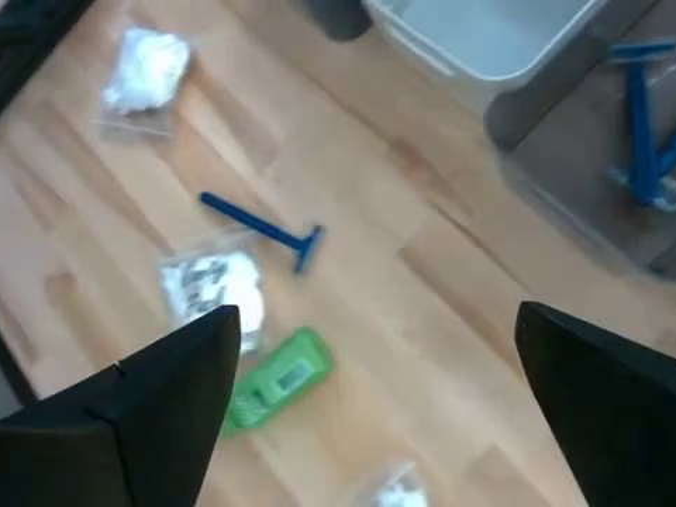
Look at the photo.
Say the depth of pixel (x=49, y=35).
46.4 centimeters or so.
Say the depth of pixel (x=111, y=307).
40.6 centimeters or so.
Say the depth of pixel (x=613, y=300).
28.8 centimeters or so.
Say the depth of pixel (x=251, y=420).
32.6 centimeters or so.
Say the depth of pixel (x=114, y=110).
43.6 centimeters or so.
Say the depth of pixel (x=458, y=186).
32.8 centimeters or so.
